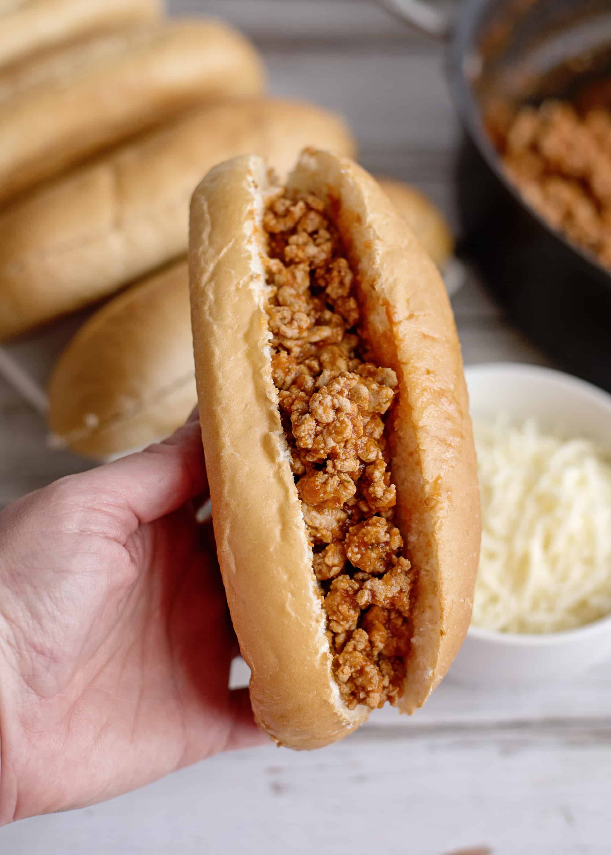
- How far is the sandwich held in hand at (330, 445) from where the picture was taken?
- 11.7 in
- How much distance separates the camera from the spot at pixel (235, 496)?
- 11.6 in
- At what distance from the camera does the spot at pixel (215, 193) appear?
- 12.7 in
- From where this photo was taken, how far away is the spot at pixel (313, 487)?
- 11.7 in
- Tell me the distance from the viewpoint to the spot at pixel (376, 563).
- 12.0 in
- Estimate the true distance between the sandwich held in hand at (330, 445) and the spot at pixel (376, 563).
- 1.4 in
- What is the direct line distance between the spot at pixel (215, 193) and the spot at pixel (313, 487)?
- 3.5 in
